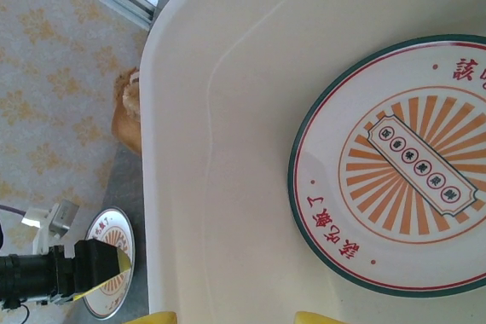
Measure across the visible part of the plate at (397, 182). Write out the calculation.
Physical span: about 17.6 cm
Edges: (396, 44), (396, 294)
Apparent span = 294 - 44 = 250 px
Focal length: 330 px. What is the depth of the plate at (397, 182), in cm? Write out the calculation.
Depth = focal length * physical span / apparent span = 330 * 17.6 / 250 = 23.2 cm
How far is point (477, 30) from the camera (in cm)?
22.1
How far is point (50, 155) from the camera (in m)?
0.609
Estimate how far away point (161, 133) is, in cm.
20.3
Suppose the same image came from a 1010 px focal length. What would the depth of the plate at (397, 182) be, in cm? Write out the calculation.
Depth = focal length * physical span / apparent span = 1010 * 17.6 / 250 = 71.1 cm
